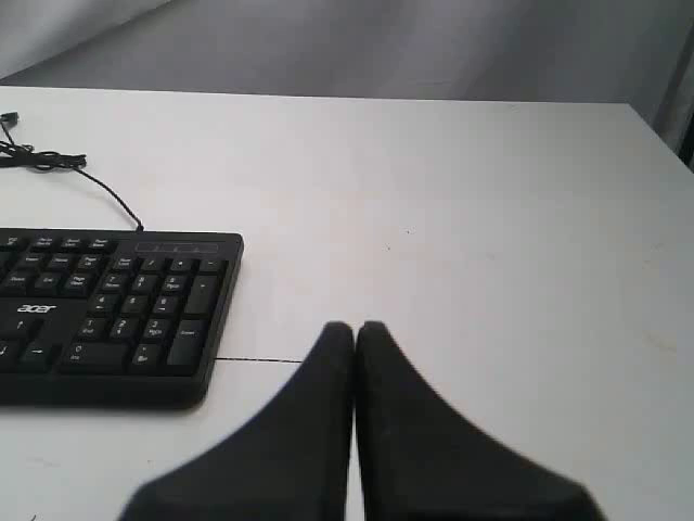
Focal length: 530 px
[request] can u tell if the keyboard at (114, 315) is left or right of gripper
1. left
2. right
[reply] 1. left
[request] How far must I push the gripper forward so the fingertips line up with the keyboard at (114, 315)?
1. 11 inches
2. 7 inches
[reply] 2. 7 inches
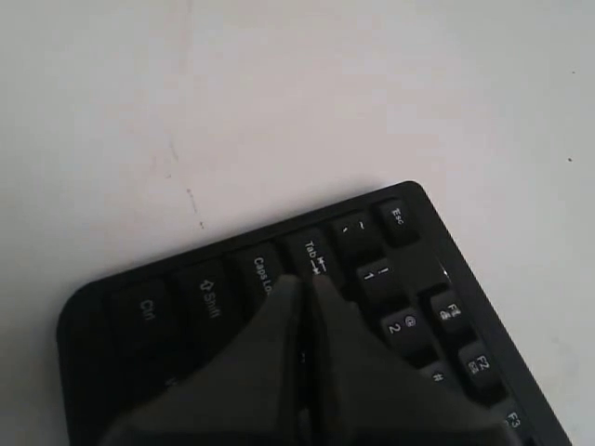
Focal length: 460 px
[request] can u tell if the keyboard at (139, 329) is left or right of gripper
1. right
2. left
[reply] 2. left
